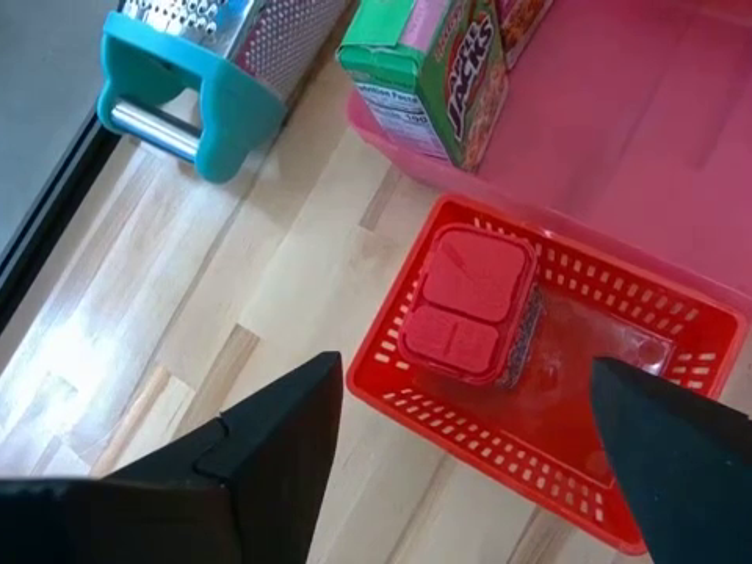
the red-lidded container how wide
In mm, please.
47 mm
At what distance from the camera does the translucent pink tray appear in mm?
290 mm
Looking at this photo, what's the depth of the red-lidded container in mm?
217 mm
closer to camera: the red slotted basket or the green box?
The green box
How far apart, point to point, are the green box @ (441, 79) and the red-lidded container @ (461, 303) in mm?
101 mm
